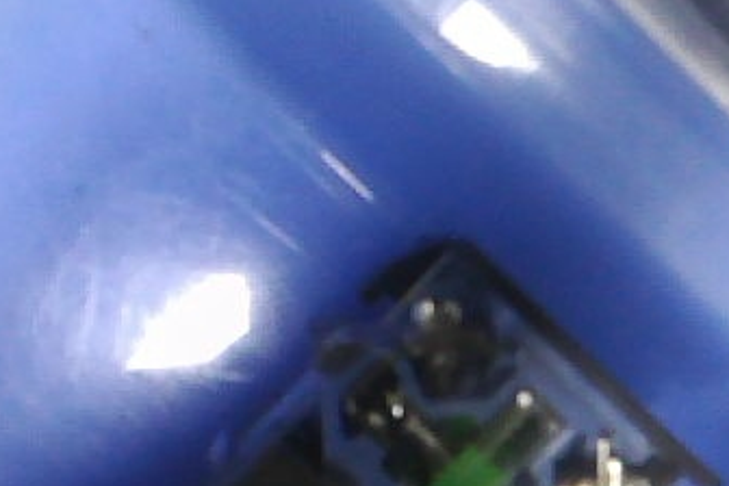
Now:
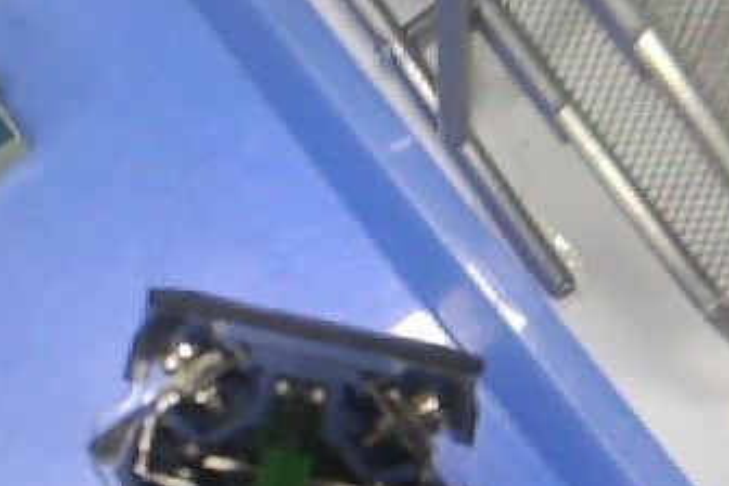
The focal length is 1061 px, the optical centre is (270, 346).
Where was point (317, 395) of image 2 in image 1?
moved
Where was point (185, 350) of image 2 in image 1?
moved
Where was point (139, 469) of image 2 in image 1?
moved
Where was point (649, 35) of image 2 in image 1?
out of view
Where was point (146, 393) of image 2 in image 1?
moved
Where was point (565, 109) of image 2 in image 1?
out of view
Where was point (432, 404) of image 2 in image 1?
moved
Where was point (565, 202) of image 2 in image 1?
out of view
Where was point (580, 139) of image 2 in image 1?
out of view
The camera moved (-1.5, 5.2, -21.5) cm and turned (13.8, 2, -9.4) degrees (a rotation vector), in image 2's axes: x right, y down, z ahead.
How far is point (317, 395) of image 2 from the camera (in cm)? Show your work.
In image 1: it moved, so can't triangulate
Estimated depth ≈ 11.1 cm
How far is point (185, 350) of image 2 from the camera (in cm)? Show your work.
In image 1: it moved, so can't triangulate
Estimated depth ≈ 11.3 cm
